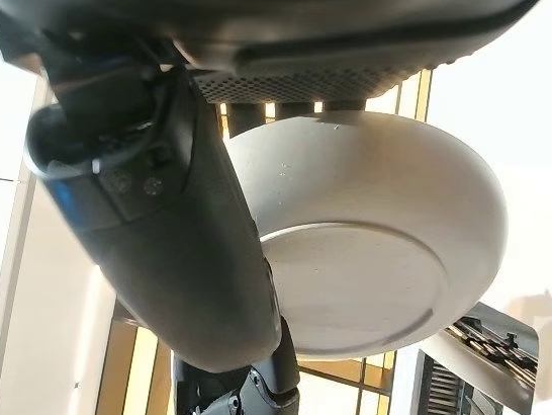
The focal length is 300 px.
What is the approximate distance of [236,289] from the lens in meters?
0.07

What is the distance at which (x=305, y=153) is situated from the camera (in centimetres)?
11.6

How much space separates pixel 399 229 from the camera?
0.408 feet

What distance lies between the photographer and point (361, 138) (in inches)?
4.50

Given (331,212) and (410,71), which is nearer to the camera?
(410,71)

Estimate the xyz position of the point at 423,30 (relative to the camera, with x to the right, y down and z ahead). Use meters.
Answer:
(0.023, -0.028, 0.052)

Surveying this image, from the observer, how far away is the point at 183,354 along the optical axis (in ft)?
0.28

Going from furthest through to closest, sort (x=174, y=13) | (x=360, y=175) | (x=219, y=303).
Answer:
(x=360, y=175), (x=219, y=303), (x=174, y=13)

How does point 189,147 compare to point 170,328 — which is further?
point 170,328

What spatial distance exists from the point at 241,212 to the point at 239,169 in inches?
2.14

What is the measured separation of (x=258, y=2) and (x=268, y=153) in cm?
7.5

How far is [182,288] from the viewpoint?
2.75 inches

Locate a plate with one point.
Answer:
(372, 251)

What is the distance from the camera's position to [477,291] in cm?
15.1

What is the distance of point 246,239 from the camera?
7.3 centimetres

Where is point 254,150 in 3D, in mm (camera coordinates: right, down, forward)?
(-9, -22, 121)

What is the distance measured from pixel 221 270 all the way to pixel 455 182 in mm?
100
